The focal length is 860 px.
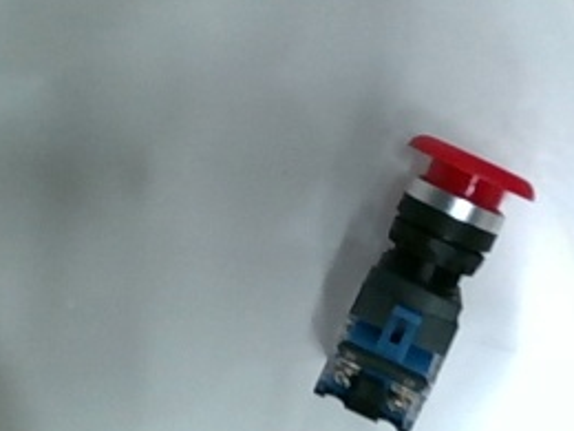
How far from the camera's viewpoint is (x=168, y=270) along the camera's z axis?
27.3cm

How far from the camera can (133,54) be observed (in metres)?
0.27

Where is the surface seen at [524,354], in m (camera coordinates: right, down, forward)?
(0.073, 0.043, 0.258)

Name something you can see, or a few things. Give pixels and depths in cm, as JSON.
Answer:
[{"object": "button", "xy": [424, 288], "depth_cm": 23.0}]

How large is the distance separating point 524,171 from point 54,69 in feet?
0.50

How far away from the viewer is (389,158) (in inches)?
10.39

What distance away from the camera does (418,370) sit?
23.0 cm

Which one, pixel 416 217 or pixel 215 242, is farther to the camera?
pixel 215 242

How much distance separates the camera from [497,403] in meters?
0.26

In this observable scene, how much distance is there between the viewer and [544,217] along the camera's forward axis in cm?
25.7

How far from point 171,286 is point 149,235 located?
1.7 cm

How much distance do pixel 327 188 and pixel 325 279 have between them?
28mm

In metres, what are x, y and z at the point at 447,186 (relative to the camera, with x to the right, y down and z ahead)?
(0.044, -0.008, 0.231)

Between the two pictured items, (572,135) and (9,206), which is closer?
(572,135)

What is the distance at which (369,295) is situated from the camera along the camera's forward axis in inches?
9.11

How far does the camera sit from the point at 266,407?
269 mm

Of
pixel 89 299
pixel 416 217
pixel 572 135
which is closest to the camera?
pixel 416 217

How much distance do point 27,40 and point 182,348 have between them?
10.9 cm
